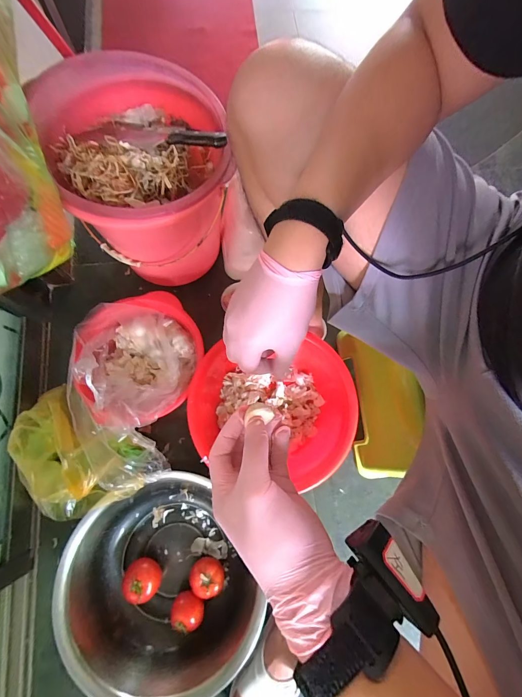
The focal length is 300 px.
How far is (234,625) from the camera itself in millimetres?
585

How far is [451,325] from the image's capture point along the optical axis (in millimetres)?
351

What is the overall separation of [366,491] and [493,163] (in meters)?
1.15

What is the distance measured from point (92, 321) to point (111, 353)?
0.425 feet

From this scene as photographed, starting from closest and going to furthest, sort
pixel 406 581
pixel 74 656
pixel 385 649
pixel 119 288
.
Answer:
pixel 385 649 → pixel 406 581 → pixel 74 656 → pixel 119 288

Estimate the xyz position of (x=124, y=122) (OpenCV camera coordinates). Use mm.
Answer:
(-280, -461, 616)

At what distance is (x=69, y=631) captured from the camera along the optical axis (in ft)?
1.72

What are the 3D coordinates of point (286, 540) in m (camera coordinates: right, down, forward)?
(0.017, 0.130, 0.205)

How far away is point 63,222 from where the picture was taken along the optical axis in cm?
37.7

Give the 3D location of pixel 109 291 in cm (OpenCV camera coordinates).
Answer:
(-39.8, -15.1, 79.5)

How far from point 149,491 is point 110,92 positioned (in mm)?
798

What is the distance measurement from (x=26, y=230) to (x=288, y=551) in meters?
0.40

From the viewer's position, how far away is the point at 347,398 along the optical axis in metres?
0.65

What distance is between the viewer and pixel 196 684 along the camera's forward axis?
20.65 inches

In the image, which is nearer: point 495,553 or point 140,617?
point 495,553

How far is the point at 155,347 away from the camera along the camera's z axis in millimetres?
693

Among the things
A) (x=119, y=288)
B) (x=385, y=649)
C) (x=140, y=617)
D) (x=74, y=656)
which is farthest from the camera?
(x=119, y=288)

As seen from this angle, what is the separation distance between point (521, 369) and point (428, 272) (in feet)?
0.48

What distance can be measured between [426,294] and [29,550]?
0.86 m

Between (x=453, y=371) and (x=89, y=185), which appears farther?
(x=89, y=185)

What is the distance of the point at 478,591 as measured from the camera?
0.853 ft

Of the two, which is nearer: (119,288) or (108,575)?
(108,575)

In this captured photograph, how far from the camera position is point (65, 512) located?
1.885ft
